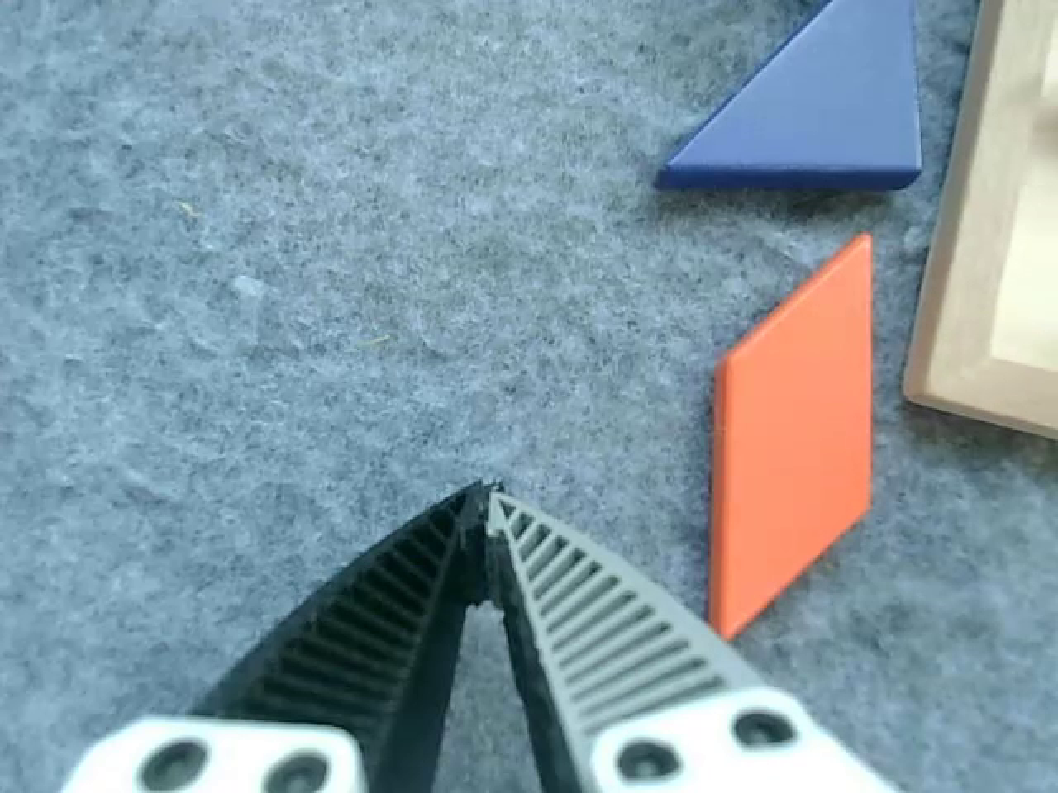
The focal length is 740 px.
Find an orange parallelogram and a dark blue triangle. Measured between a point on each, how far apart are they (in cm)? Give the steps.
Orange parallelogram: pixel (791, 453), depth ≈ 12.7 cm
Dark blue triangle: pixel (824, 116), depth ≈ 13.1 cm
Offset in the image plane ≈ 5.9 cm
Depth offset = 13.1 - 12.7 = 0.4 cm
Total distance = √(offset in the image plane² + depth offset²) = √(5.9² + 0.4²) = 5.9 cm
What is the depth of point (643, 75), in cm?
14.1
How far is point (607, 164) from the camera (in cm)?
14.0
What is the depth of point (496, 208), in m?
0.139
